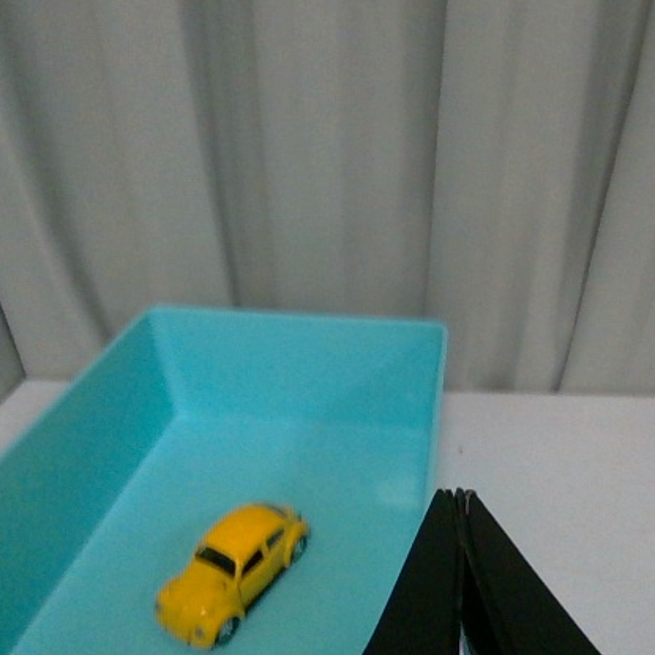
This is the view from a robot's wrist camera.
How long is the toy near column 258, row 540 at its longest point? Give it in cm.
About 9.4 centimetres
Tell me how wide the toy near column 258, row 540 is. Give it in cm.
About 4.5 centimetres
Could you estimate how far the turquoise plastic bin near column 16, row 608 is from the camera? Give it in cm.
About 35.8 centimetres
